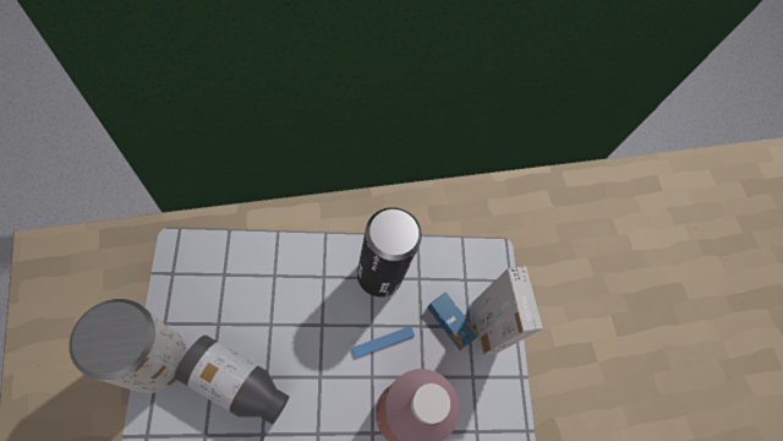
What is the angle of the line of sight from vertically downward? 25°
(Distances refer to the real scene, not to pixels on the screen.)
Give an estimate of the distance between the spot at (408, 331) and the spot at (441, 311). 0.043 m
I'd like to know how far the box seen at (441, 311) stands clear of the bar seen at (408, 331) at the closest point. 0.028 m
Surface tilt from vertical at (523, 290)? 90°
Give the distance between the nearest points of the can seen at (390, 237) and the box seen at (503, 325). 0.084 m
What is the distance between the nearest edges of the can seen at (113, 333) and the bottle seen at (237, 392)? 0.004 m
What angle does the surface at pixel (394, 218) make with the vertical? 90°
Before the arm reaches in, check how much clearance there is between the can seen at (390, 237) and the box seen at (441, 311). 0.038 m
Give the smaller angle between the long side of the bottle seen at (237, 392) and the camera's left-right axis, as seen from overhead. 28°
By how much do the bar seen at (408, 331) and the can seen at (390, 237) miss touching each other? 0.040 m
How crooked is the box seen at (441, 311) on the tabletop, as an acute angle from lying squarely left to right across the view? 53°
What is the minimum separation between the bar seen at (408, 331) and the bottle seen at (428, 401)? 0.039 m
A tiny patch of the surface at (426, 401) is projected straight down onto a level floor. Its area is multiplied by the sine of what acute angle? 90°
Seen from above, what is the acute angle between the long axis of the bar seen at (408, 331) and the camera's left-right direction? 21°
